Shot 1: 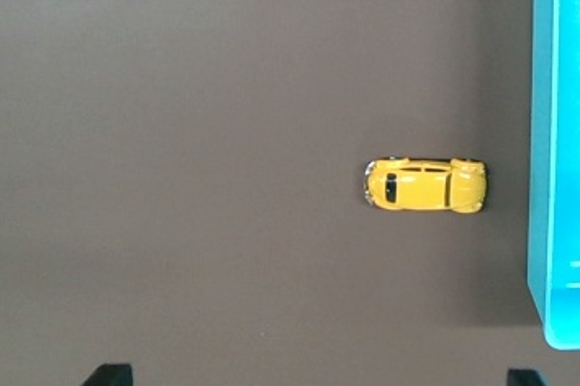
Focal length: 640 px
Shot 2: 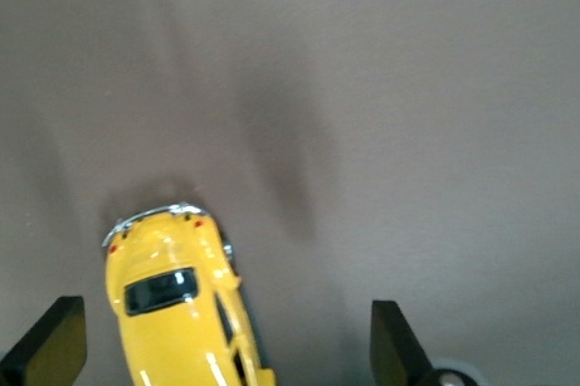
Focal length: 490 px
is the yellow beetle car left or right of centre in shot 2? left
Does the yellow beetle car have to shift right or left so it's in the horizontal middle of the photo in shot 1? left
